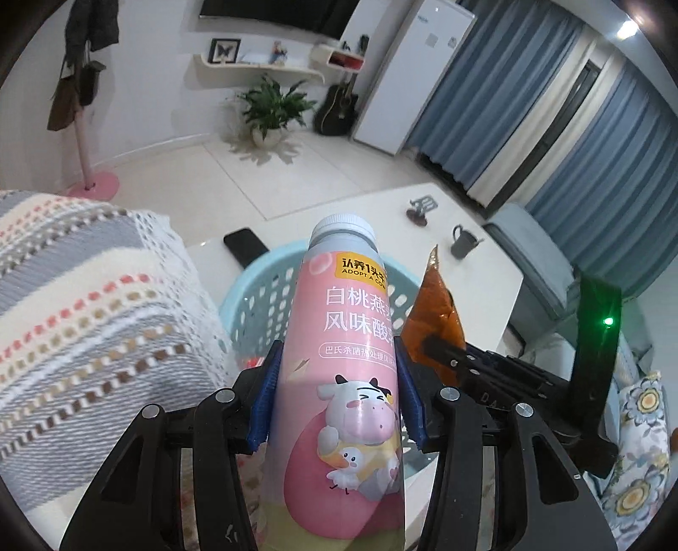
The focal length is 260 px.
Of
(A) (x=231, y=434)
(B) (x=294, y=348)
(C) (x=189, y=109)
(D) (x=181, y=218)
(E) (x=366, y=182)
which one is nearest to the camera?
(A) (x=231, y=434)

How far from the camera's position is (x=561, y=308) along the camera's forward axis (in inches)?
41.97

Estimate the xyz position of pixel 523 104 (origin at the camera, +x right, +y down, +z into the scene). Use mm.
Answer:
(1598, -1530, 1415)

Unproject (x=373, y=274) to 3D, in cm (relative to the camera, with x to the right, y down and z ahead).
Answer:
(1.6, -0.3, 12.0)

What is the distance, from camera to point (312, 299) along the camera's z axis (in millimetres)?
109

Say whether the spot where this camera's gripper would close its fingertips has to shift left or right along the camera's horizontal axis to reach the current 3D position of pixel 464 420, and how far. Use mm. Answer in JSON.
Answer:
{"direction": "right", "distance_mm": 37}

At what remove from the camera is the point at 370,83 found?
192.5cm

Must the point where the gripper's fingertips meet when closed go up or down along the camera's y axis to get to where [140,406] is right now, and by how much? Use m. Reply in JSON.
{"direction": "down", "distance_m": 0.025}

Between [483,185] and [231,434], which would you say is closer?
[231,434]

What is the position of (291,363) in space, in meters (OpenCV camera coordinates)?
(-0.017, 0.030, 0.093)

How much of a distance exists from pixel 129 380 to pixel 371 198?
2.961ft

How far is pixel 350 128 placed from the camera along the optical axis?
7.201ft

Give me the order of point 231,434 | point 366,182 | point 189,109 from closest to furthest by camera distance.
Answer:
point 231,434 < point 189,109 < point 366,182

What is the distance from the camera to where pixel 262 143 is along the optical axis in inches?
60.29

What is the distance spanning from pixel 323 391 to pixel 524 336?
1.734 meters

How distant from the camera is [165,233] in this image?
165 mm

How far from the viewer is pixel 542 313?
3.838ft

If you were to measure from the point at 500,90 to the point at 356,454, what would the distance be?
2.640 meters

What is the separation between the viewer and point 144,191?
1.032m

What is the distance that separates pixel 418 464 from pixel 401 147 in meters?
2.536

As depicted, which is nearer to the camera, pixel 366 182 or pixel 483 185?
pixel 366 182

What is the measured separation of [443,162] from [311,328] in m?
2.687

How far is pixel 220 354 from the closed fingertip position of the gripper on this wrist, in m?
0.070

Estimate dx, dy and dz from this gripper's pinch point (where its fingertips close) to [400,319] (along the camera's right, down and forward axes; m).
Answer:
(0.088, 0.019, 0.232)

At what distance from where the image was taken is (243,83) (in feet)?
4.159

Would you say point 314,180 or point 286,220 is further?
point 314,180

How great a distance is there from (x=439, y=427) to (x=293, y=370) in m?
0.054
